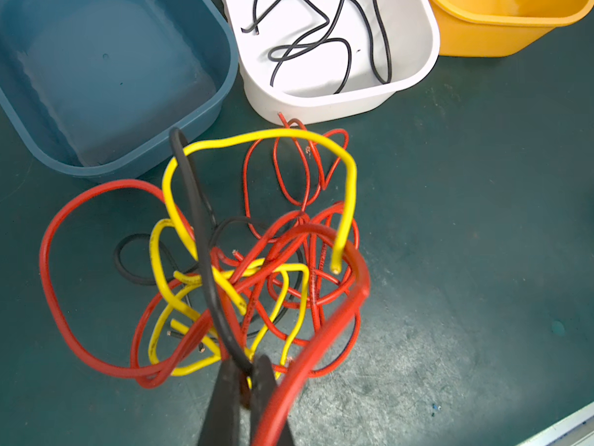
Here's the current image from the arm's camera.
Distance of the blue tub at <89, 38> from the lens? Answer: about 26.6cm
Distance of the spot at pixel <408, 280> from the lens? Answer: about 30.9cm
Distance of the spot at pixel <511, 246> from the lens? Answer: about 33.9cm
